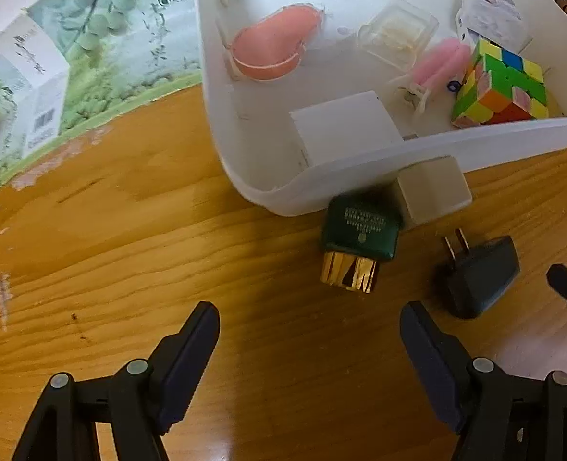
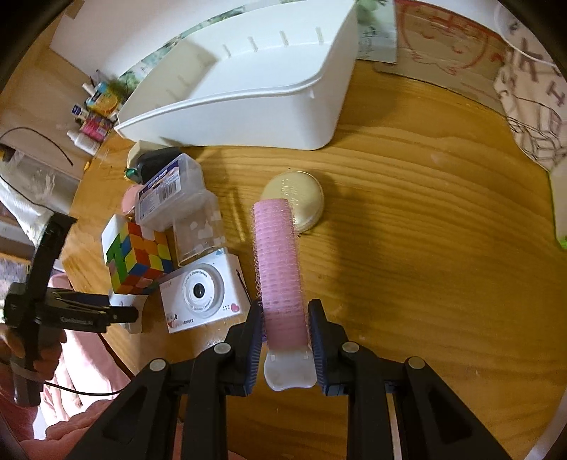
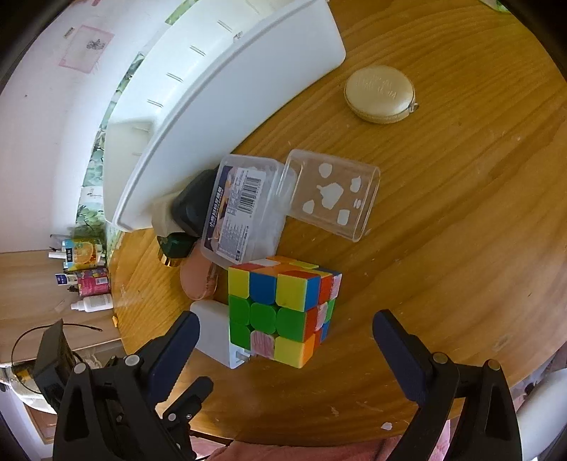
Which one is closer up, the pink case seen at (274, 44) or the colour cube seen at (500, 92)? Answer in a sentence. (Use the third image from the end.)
The colour cube sits closer.
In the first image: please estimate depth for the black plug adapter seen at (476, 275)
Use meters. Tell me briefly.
Roughly 0.141 metres from the viewpoint.
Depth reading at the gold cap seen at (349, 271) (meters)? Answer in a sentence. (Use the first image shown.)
Its depth is about 0.140 metres.
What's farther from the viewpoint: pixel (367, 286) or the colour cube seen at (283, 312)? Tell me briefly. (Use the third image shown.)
Looks like pixel (367, 286).
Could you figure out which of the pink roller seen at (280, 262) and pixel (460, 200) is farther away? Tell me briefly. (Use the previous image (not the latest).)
Pixel (460, 200).
